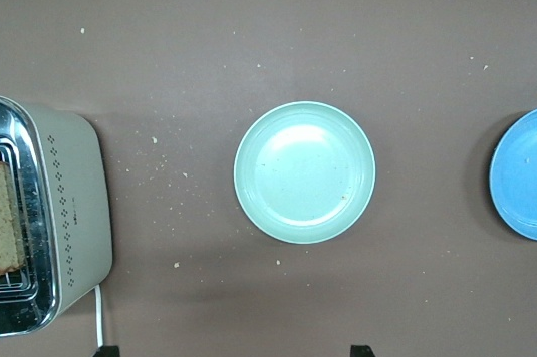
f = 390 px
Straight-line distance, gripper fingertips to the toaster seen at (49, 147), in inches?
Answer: 13.5 in
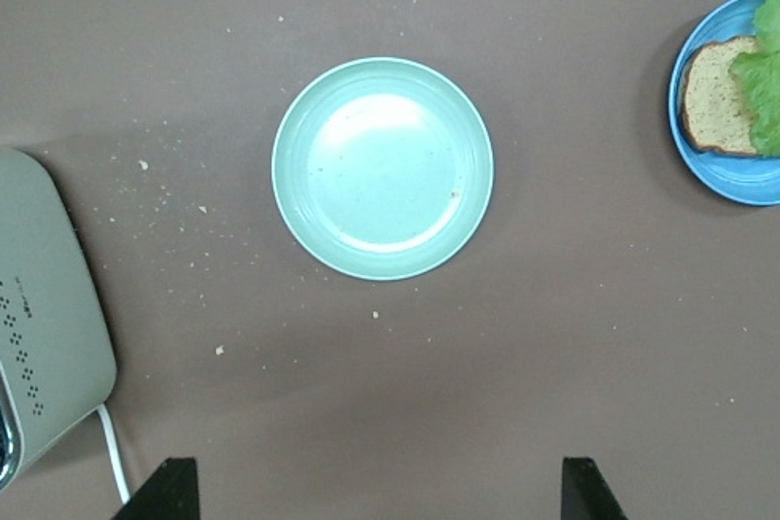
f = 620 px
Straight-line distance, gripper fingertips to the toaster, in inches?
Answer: 14.4 in
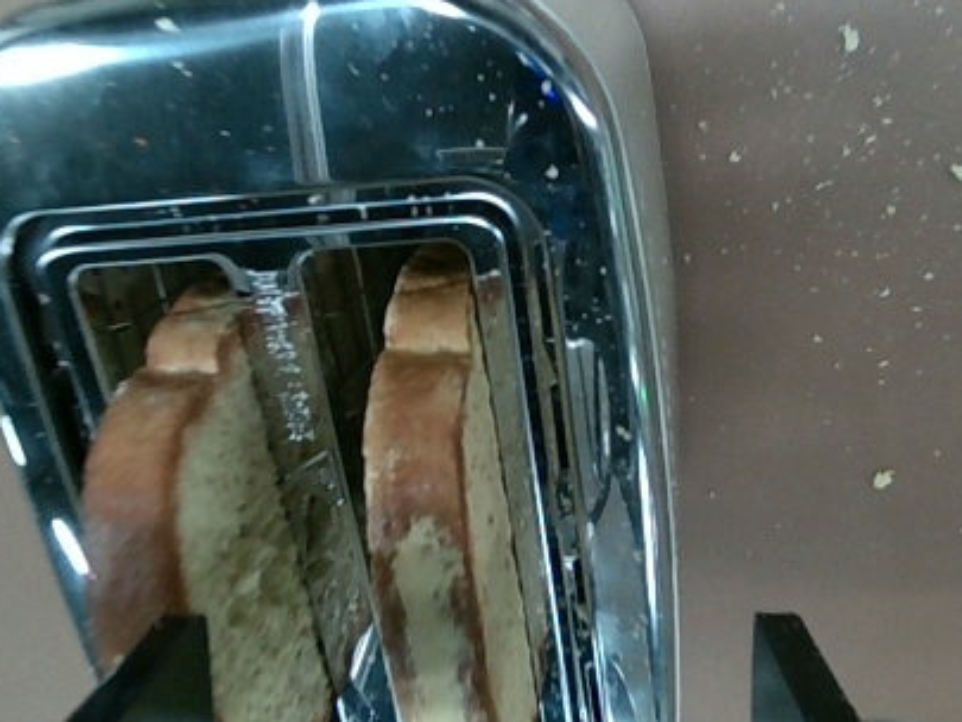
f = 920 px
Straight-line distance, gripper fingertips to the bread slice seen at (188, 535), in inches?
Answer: 2.2 in
